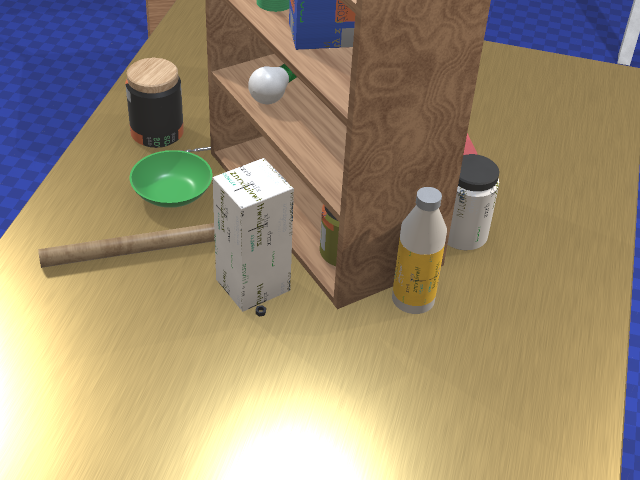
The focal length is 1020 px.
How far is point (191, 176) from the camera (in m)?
1.498
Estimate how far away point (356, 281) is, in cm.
131.3
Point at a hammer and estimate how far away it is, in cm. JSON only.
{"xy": [126, 245], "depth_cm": 136.8}
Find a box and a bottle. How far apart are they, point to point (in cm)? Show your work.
Box: pixel (253, 233), depth ≈ 123.6 cm
Bottle: pixel (420, 254), depth ≈ 125.6 cm
Offset across the image ≈ 20.5 cm
Depth offset = 125.6 - 123.6 = 2.0 cm
Distance = sqrt(offset across the image^2 + depth offset^2) = sqrt(20.5^2 + 2.0^2) = 20.6 cm
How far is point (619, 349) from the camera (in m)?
1.300
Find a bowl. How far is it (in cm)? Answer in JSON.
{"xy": [171, 178], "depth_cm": 150.0}
